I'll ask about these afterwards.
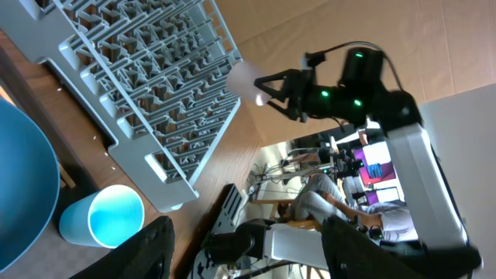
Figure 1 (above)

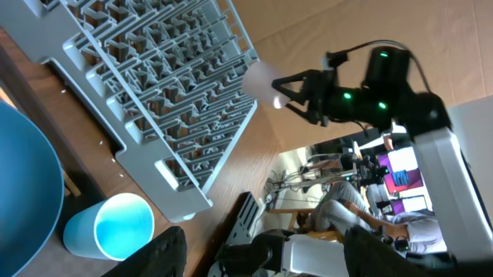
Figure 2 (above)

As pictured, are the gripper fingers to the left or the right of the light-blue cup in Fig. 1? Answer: right
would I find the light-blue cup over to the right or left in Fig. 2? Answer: left
